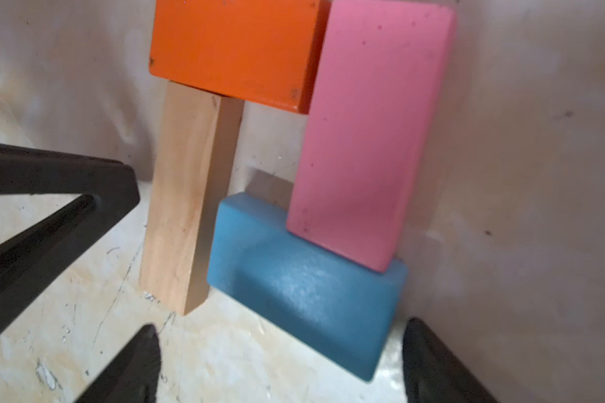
Which is closer to the gripper's jaws: the blue block at pixel x=318, y=295, or the light pink block at pixel x=389, y=41?
A. the blue block B. the light pink block
=> A. the blue block
The orange rectangular block at pixel x=236, y=43: nearer than 1.9 inches to the end effector's fingertips?
A. No B. Yes
=> A. No
Horizontal alignment with the tan wooden stem block at pixel x=201, y=115 requires moving which way, left or right?
A. left B. right
=> A. left
Teleop check — nudging the hand 0.7 inches forward, would it still be short of the tan wooden stem block at pixel x=201, y=115?
A. Yes B. No
=> A. Yes
